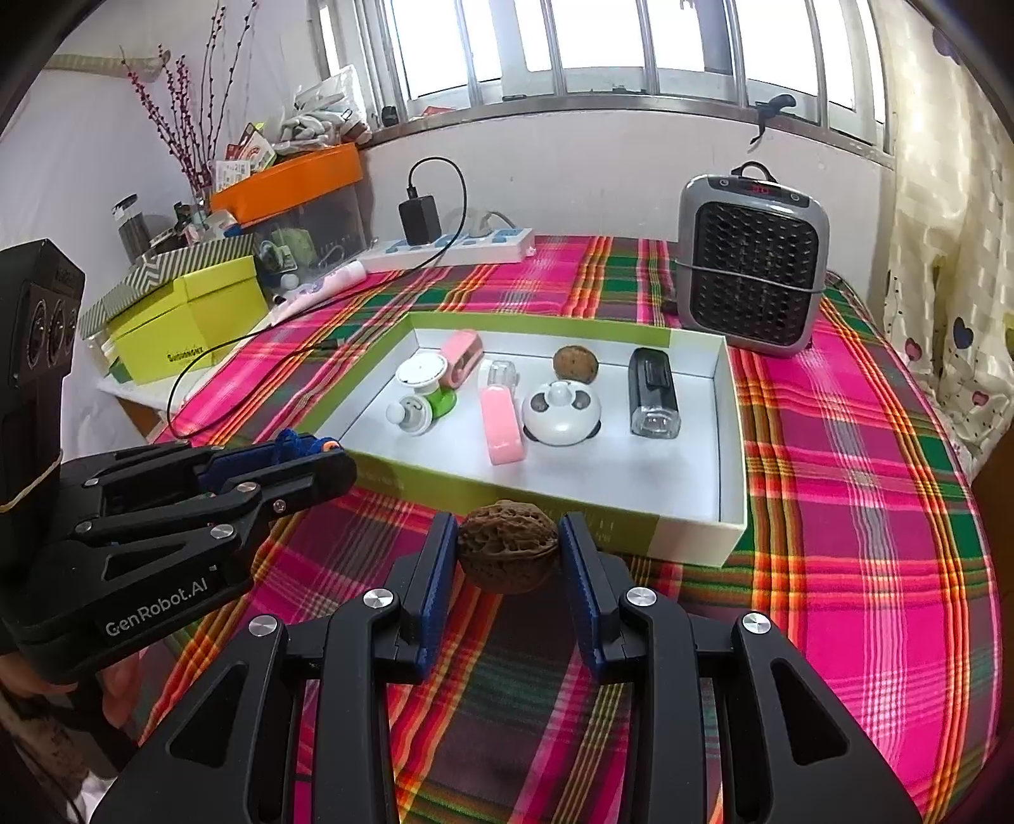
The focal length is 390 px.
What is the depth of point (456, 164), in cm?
54.5
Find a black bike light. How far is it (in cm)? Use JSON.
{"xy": [653, 393], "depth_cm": 21.1}
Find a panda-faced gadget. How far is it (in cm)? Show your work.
Position in the image: (561, 412)
Opposite edges: (521, 413), (601, 413)
Size in the image = 601 - 521 = 80 px
Real size ≈ 4.6 cm
Depth = focal length * real size / size in the image = 390 * 4.6 / 80 = 22.4 cm
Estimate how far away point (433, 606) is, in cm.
7.9
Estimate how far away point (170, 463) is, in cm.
11.2
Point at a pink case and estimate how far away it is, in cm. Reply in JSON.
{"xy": [500, 421], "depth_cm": 20.9}
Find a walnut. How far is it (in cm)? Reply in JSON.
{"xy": [507, 555], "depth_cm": 10.5}
